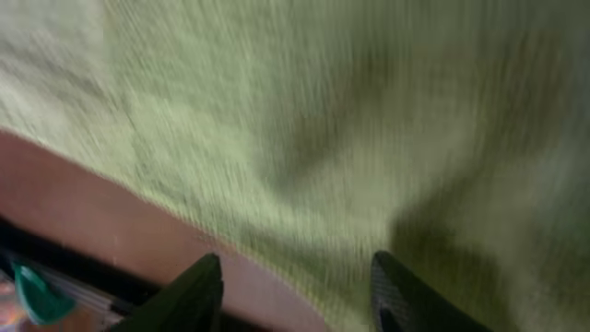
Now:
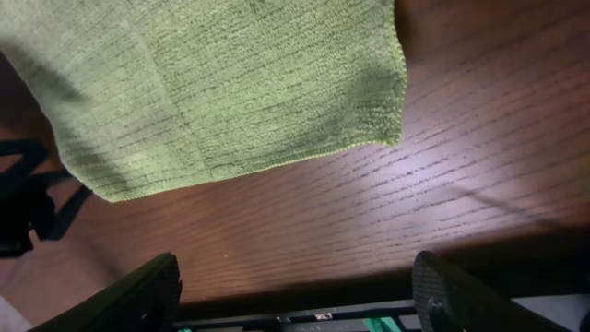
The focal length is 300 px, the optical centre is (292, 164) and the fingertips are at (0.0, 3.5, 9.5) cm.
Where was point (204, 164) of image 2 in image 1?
[133, 168]
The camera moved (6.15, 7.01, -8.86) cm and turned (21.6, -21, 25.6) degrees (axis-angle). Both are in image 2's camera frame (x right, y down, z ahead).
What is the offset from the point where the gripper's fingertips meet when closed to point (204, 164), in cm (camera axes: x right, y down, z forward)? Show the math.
Match in image 1: (133, 168)
Lens distortion: small
Without the rotation = (133, 168) rotated by (-21.6, 21, -25.6) degrees = (286, 325)
Disparity in y = 325 - 164 = 161 px
Pixels from centre = 325 - 164 = 161 px
Depth = (focal length × move down - pixels from centre × move ahead) / disparity = (300 × 7.01 - 161 × (-8.86)) / 161 = (2103 - (-1426.46)) / 161 = 3529.46 / 161 = 21.9 cm
Right of the camera = (x - centre x) × depth / focal length = (204 - 292) × 21.9 / 300 = -6.4 cm
Down from the camera = (y - centre y) × depth / focal length = (164 - 164) × 21.9 / 300 = 0.0 cm
Offset = (right, down, depth) - fingertips = (-6.4, 0.0, 21.9) - (0.0, 3.5, 9.5) = (-6.4, -3.5, 12.4) cm
Between the fingers? no
